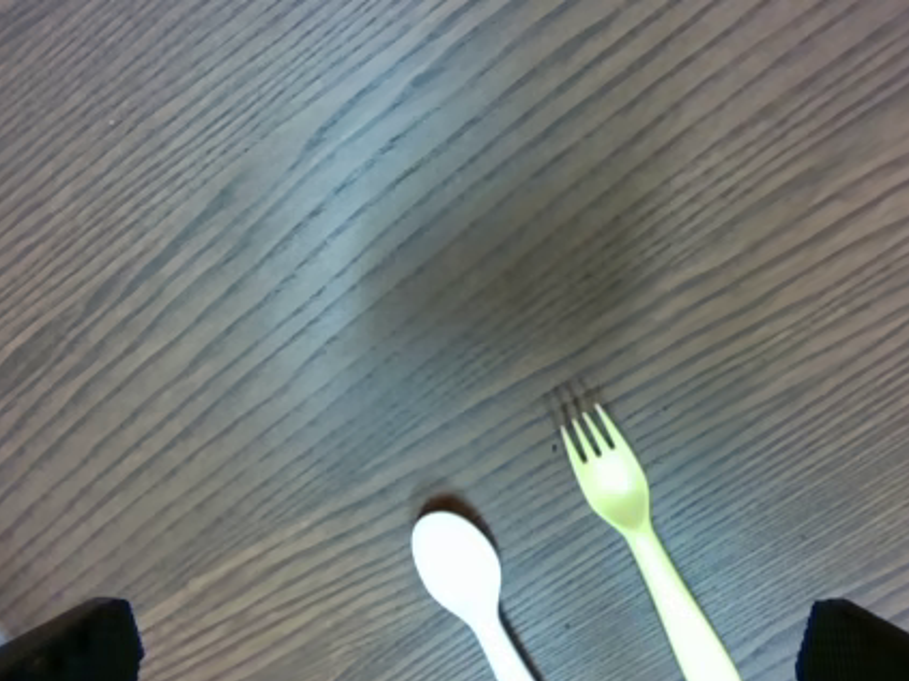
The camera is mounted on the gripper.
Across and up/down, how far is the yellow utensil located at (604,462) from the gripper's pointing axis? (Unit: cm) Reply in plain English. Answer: The gripper should go 6 cm right and 7 cm down.
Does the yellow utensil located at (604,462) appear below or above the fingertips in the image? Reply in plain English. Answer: In the image, the yellow utensil located at (604,462) is above the fingertips.
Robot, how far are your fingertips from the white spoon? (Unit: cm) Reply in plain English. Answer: Approximately 20 cm.
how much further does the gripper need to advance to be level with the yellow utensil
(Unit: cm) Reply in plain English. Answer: Around 17 cm to go.
